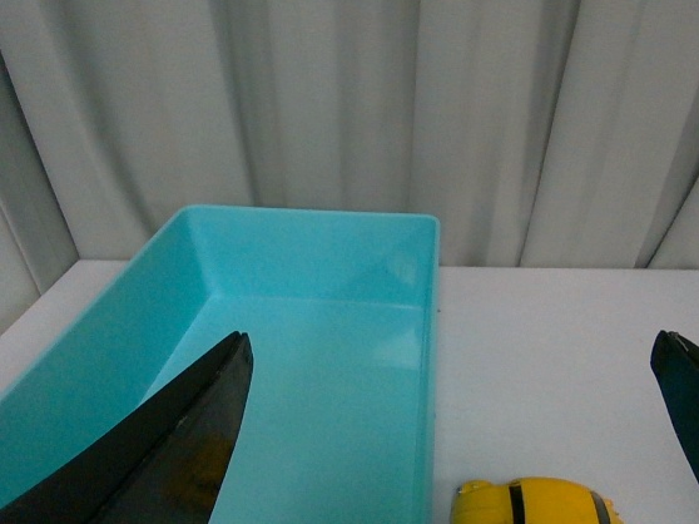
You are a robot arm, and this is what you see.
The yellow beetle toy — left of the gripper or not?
No

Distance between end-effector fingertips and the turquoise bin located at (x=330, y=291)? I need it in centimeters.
40.7

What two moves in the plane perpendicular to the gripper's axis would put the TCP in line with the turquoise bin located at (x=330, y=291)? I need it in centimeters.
7.8 left, 23.3 down

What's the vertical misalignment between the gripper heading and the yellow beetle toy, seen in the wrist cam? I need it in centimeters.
21.0 down

